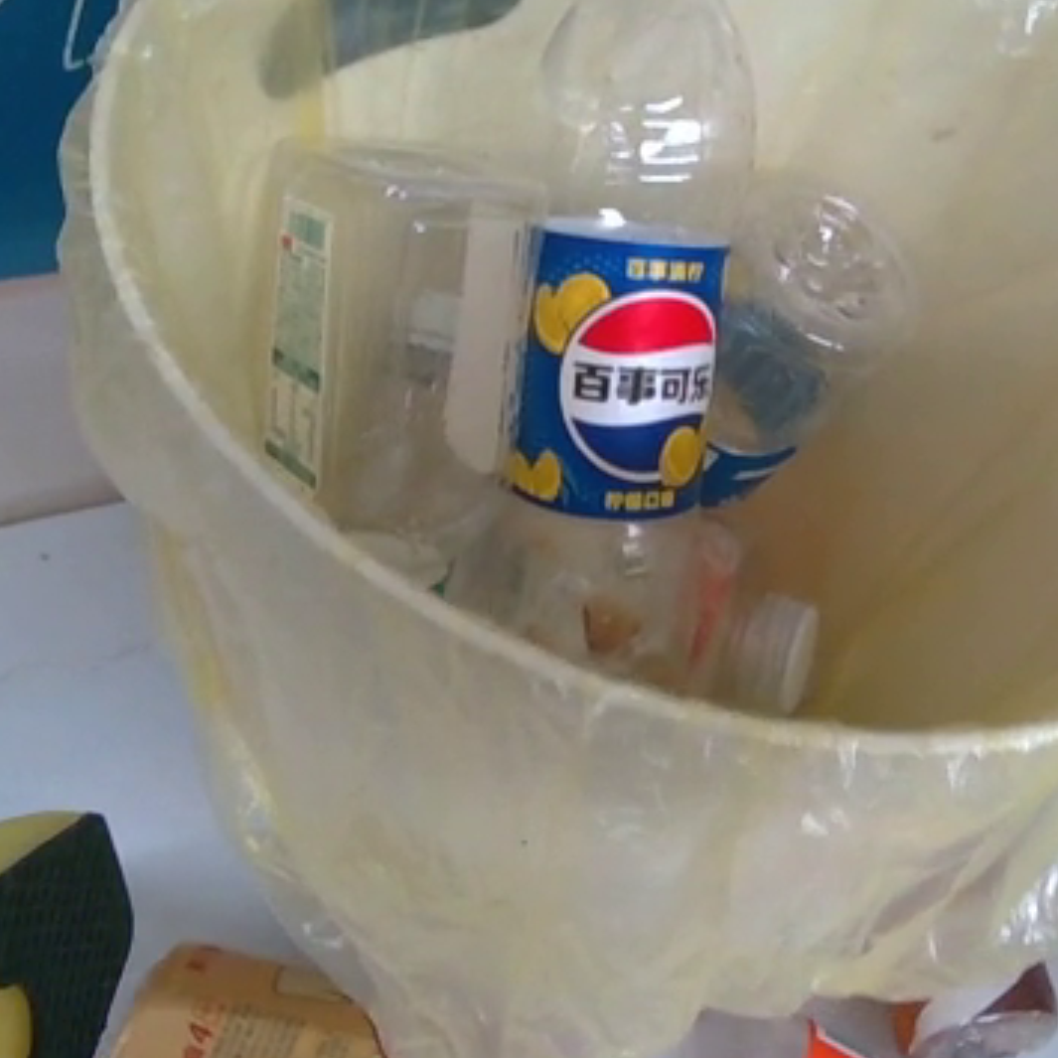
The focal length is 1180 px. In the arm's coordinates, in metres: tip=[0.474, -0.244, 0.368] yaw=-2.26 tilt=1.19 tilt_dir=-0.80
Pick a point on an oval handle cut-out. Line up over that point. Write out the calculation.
Oval handle cut-out: pixel (400, 10)
Spot straight below the gripper: below the picture
Gap right in the picture ≈ -0.060 m
Gap up in the picture ≈ 0.255 m
Picture right, in the arm's axes = (cos(yaw), sin(yaw)) = (cos(-2.26), sin(-2.26)) = (-0.636, -0.772)
Picture up, in the arm's axes = (-sin(yaw), cos(yaw)) = (0.772, -0.636)
Move = gap right · picture right + gap up · picture up = -0.060 · (-0.636, -0.772) + 0.255 · (0.772, -0.636) = (0.235, -0.116) m
New position = tip + move = (0.474, -0.244) + (0.235, -0.116) = (0.709, -0.360) m
Length of the move = √(0.235² + (-0.116)²) = 0.262 m
Already lined up (within 0.02 m)? 0.262 ≥ 0.02, so no
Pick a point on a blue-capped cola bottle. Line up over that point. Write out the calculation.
Blue-capped cola bottle: pixel (630, 290)
Spot straight below the gripper: below the picture
Gap right in the picture ≈ 0.011 m
Gap up in the picture ≈ 0.194 m
Picture right, in the arm's axes = (cos(yaw), sin(yaw)) = (cos(-2.26), sin(-2.26)) = (-0.636, -0.772)
Picture up, in the arm's axes = (-sin(yaw), cos(yaw)) = (0.772, -0.636)
Move = gap right · picture right + gap up · picture up = 0.011 · (-0.636, -0.772) + 0.194 · (0.772, -0.636) = (0.143, -0.132) m
New position = tip + move = (0.474, -0.244) + (0.143, -0.132) = (0.617, -0.376) m
Length of the move = √(0.143² + (-0.132)²) = 0.195 m
Already lined up (within 0.02 m)? 0.195 ≥ 0.02, so no
